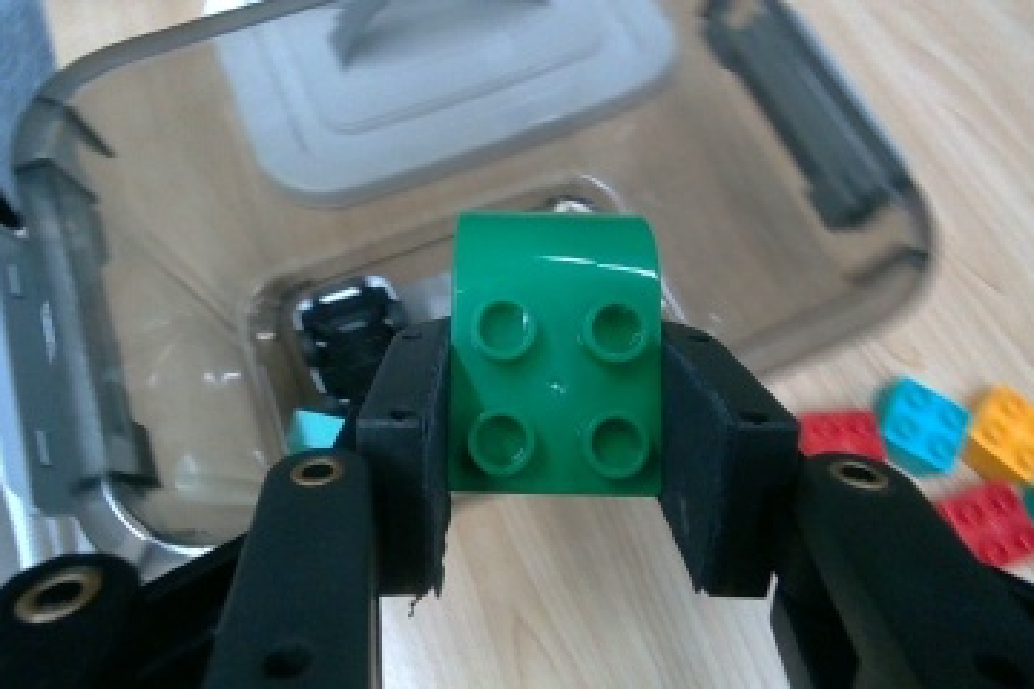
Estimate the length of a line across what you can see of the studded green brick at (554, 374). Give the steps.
Physical size ~ 4.9 cm
Edges: (554, 216), (554, 492)
Size in pixels = 492 - 216 = 276 px
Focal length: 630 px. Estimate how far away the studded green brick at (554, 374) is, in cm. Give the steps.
Distance = focal length * physical size / size in pixels = 630 * 4.9 / 276 = 11.2 cm
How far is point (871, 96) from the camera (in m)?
0.35
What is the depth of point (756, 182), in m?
0.33
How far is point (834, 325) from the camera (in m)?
0.16
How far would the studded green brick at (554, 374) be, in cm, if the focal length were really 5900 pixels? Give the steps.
Distance = focal length * physical size / size in pixels = 5900 * 4.9 / 276 = 104.7 cm
